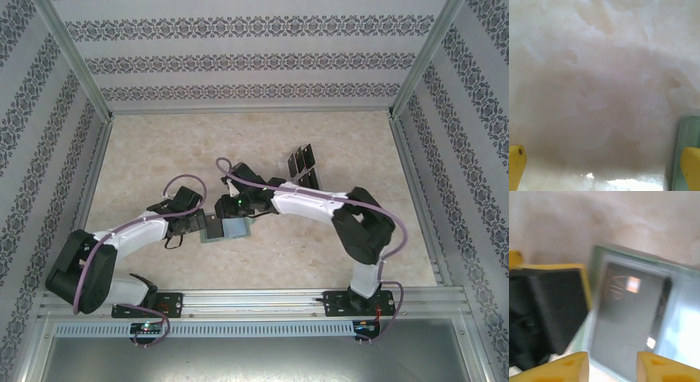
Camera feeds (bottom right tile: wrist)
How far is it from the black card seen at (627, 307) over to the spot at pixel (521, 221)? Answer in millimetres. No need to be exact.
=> Around 164 millimetres
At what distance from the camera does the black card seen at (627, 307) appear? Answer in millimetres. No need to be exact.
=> Around 169 millimetres
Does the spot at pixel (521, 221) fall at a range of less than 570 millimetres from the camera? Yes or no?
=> Yes
